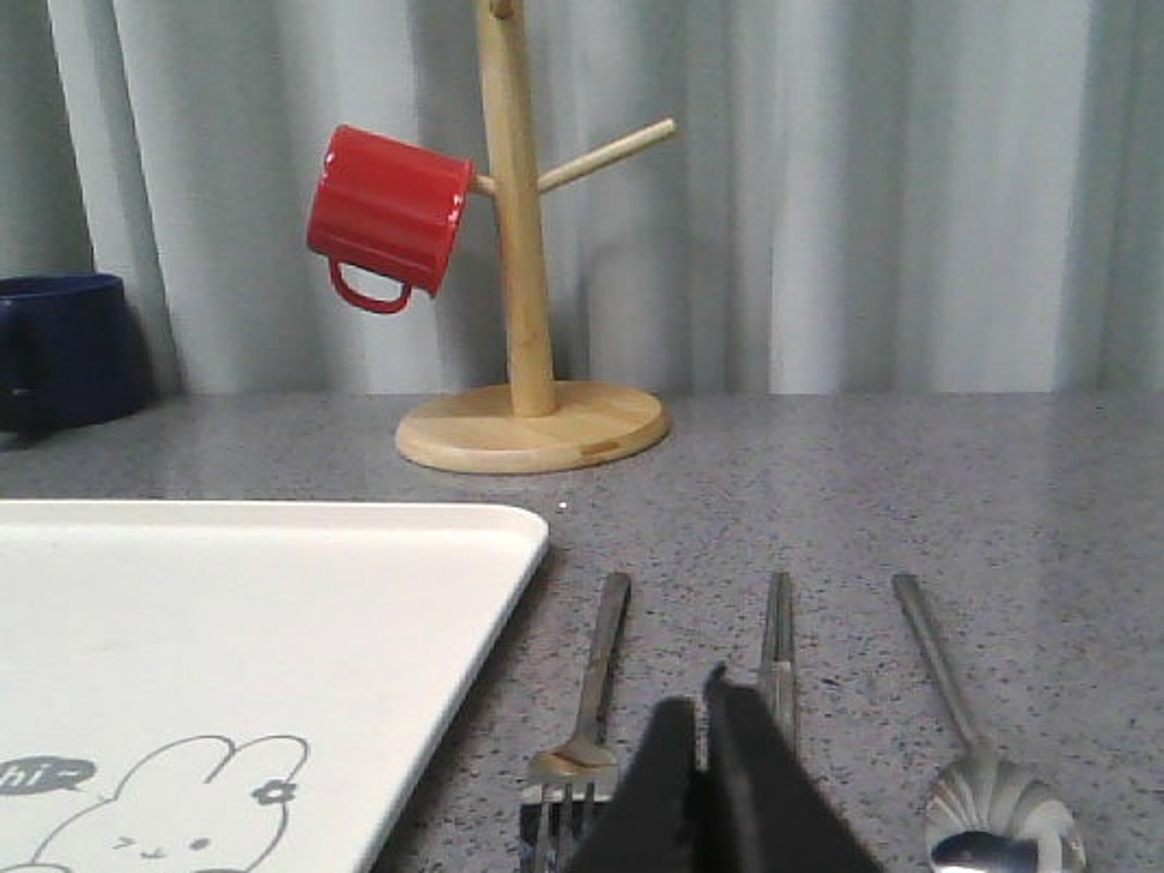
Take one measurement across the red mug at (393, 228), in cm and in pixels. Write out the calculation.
Actual size ≈ 6.7 cm
Endpoints: (313, 205), (451, 245)
Apparent size = sqrt((451 - 313)^2 + (245 - 205)^2) = 144 px
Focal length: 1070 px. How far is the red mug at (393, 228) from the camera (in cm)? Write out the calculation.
Depth = focal length * actual size / apparent size = 1070 * 6.7 / 144 = 49.8 cm
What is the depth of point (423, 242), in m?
0.520
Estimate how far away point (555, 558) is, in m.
0.439
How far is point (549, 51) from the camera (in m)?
0.624
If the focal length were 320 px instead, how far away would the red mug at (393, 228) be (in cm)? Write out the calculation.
Depth = focal length * actual size / apparent size = 320 * 6.7 / 144 = 14.9 cm
